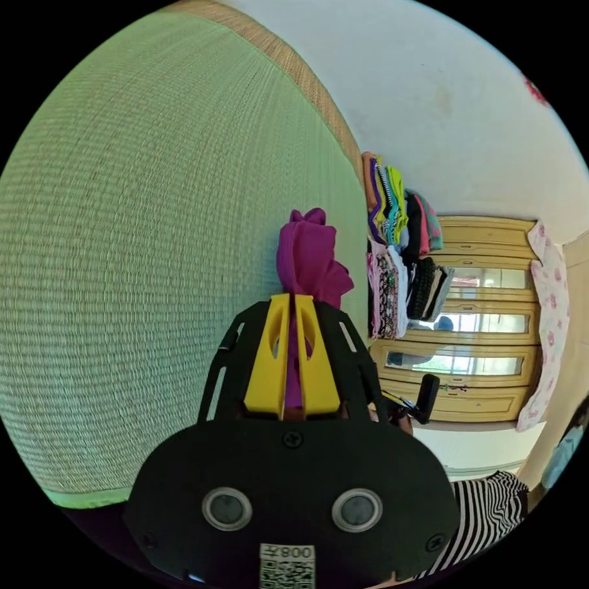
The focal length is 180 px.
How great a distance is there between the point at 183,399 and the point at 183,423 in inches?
1.11

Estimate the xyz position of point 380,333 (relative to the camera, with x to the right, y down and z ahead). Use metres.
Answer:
(0.408, 0.179, 0.791)

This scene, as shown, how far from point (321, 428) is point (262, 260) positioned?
0.23m

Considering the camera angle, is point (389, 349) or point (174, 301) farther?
point (389, 349)

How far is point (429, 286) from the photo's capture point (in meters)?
1.10

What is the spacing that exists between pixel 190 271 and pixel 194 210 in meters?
0.07

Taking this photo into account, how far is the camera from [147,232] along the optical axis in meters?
0.13

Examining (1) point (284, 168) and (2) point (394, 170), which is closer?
(1) point (284, 168)

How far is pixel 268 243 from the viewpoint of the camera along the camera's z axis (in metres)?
0.26

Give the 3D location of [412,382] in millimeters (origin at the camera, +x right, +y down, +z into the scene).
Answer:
(1154, 838, 1423)

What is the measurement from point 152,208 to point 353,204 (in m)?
0.68

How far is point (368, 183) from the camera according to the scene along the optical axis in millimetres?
847

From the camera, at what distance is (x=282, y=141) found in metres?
0.28

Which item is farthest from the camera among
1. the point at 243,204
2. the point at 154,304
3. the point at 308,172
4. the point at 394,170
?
the point at 394,170

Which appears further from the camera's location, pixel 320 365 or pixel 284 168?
pixel 284 168

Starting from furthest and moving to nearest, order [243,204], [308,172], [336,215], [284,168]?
[336,215]
[308,172]
[284,168]
[243,204]

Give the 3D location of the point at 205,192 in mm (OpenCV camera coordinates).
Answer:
(-99, -116, 172)

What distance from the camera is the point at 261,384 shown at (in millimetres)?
67

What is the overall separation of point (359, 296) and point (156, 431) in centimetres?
69.5

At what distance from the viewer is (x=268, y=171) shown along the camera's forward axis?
9.98 inches

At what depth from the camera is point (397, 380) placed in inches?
58.68

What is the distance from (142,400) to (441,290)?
5.044 ft

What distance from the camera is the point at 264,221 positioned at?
0.829 ft
